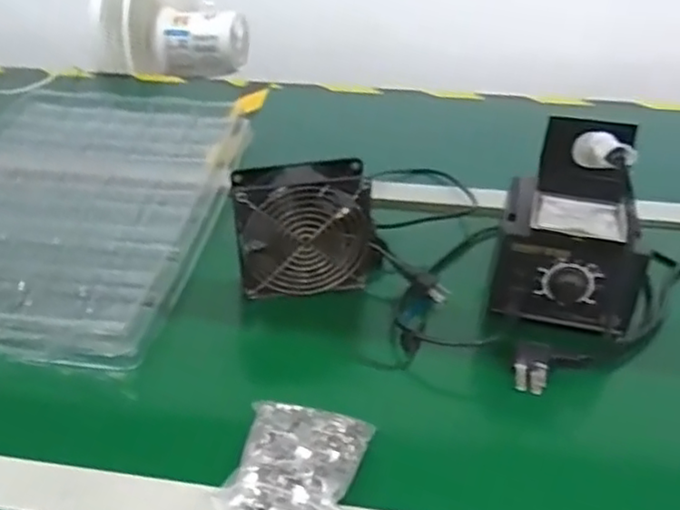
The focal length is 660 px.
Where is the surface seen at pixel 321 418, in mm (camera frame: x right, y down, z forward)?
(-13, 118, 468)

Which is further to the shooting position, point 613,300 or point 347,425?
point 613,300

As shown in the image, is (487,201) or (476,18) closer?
(487,201)

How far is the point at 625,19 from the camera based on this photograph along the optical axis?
1.771m

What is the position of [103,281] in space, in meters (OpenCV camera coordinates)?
(-0.226, 0.025, 0.610)

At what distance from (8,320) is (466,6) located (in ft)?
5.518

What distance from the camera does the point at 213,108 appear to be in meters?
0.914

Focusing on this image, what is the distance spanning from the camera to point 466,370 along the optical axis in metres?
0.670

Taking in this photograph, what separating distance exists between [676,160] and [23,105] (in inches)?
38.35

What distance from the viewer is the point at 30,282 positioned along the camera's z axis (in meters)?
0.608

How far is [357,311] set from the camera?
2.173 ft

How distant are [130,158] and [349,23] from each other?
1355 millimetres

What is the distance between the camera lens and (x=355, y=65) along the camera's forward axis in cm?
206.8

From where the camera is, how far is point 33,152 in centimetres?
80.8

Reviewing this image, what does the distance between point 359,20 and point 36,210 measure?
1.511 meters

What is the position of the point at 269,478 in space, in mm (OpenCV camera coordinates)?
(-47, 149, 428)

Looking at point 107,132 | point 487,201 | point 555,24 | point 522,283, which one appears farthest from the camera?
point 555,24

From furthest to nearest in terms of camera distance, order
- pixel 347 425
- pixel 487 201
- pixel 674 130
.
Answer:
pixel 674 130
pixel 487 201
pixel 347 425

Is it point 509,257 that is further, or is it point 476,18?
point 476,18

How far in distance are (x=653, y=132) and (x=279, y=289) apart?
2.389 ft

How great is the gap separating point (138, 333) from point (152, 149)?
14.27 inches

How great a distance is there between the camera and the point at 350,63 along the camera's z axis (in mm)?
2070

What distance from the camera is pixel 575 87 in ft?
6.385
